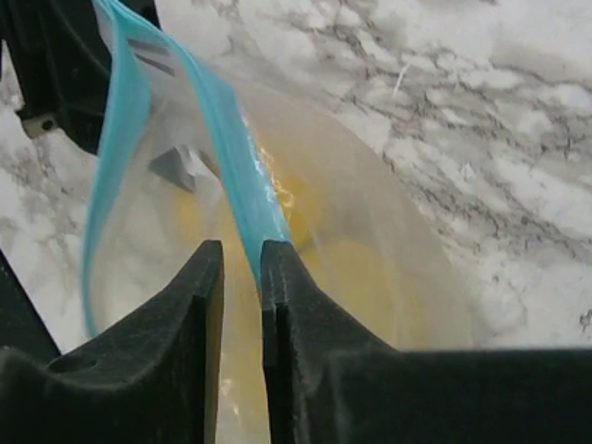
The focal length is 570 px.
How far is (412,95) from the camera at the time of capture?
365 mm

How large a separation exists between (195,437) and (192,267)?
4.0 centimetres

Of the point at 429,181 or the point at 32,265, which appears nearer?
the point at 429,181

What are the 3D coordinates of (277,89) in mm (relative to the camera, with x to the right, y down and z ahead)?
(-14, -95, 408)

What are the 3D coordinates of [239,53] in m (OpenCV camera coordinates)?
(-0.044, -0.130, 0.433)

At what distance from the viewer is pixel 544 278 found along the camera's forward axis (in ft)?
1.00

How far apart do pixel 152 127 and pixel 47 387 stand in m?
0.22

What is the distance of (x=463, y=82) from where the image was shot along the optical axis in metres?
0.35

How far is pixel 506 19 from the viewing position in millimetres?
355

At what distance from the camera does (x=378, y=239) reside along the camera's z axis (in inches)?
13.76

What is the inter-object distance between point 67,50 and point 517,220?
0.25 metres

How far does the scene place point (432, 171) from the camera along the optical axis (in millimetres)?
345

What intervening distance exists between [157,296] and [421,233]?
25.4cm

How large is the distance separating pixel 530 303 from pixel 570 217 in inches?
2.00

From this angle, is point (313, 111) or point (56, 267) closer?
point (313, 111)

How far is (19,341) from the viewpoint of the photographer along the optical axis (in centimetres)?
43.1

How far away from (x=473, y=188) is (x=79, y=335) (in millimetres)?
287

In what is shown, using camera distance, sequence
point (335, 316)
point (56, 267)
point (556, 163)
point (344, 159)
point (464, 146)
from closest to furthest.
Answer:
point (335, 316) → point (556, 163) → point (464, 146) → point (344, 159) → point (56, 267)

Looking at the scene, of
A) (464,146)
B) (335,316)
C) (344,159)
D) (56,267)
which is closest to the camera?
(335,316)

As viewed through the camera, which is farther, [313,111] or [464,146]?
[313,111]

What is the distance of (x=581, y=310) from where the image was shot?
0.964 ft

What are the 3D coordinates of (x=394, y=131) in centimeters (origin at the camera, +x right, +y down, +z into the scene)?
(6.2, -5.7, 36.2)

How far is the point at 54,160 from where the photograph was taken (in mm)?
476
